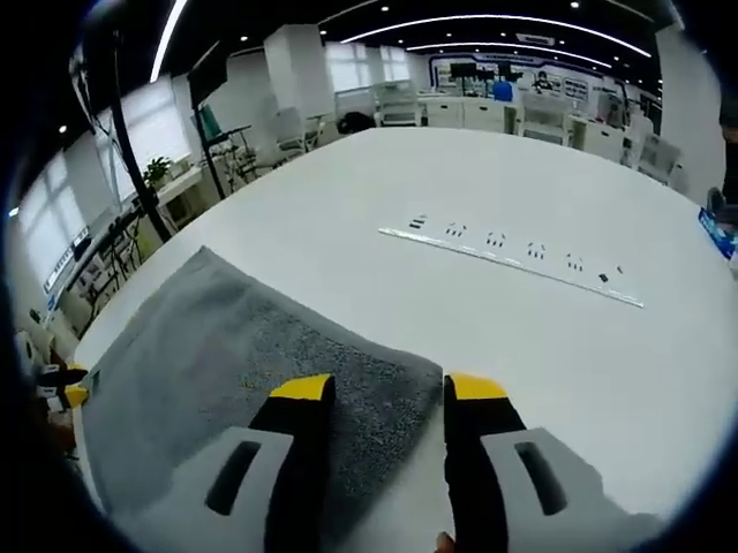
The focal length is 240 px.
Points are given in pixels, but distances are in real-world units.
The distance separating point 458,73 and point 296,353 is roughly 6005 mm.
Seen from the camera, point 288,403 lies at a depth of 78 mm.
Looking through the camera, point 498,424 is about 63 mm away.
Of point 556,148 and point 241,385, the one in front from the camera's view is point 241,385.
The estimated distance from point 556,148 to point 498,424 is 701 mm.
